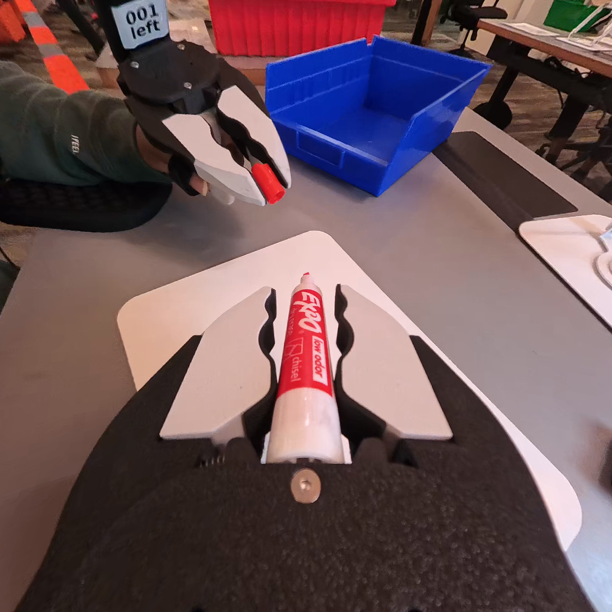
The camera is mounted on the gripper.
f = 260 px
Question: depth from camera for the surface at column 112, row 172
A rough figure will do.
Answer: 11 inches

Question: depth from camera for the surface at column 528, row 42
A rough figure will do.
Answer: 52 inches

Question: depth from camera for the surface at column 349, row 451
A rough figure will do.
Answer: 7 inches

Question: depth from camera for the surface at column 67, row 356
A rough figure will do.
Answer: 8 inches

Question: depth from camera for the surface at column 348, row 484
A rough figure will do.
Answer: 2 inches

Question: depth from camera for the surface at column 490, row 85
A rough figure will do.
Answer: 122 inches

